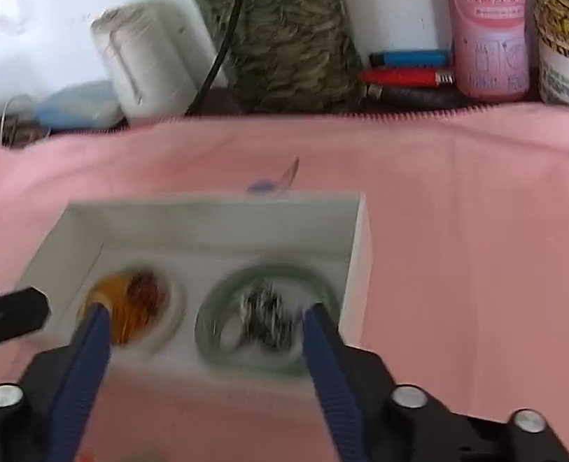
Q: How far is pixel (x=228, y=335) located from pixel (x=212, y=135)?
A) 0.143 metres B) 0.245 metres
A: A)
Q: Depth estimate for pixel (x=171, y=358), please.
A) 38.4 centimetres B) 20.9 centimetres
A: B)
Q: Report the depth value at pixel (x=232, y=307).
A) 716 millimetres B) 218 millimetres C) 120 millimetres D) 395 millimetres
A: B)
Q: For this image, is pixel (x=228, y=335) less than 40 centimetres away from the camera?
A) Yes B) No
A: A)
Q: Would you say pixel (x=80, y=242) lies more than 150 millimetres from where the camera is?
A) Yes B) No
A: A)
